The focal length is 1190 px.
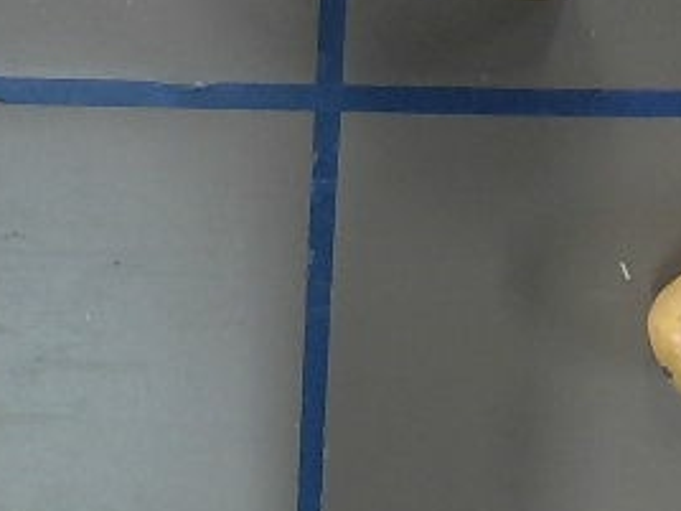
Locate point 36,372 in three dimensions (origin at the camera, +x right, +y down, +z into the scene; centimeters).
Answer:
(-12.0, 4.6, 45.9)

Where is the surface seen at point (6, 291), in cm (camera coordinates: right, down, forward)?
(-13.0, 1.3, 45.3)

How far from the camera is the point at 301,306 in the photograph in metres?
0.462

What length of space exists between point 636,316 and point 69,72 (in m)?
0.235

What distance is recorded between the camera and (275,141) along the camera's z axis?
45.1 centimetres

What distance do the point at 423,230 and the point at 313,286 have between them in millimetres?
47

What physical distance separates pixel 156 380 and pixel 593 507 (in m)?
0.183

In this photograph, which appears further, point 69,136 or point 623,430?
point 623,430

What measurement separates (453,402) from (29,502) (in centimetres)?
17.6

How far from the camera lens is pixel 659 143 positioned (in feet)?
1.514

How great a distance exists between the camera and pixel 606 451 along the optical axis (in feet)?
1.577

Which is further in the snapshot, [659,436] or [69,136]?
[659,436]

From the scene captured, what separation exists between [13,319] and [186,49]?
0.123 metres

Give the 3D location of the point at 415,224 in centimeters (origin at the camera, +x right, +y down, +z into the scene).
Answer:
(2.8, -1.1, 46.0)

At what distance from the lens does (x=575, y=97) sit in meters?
0.456

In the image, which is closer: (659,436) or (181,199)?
(181,199)

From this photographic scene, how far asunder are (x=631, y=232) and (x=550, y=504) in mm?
113

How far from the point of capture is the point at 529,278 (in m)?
0.467

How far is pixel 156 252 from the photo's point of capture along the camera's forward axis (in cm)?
45.5

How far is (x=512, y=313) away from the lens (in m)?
0.468

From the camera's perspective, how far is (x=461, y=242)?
46.2cm
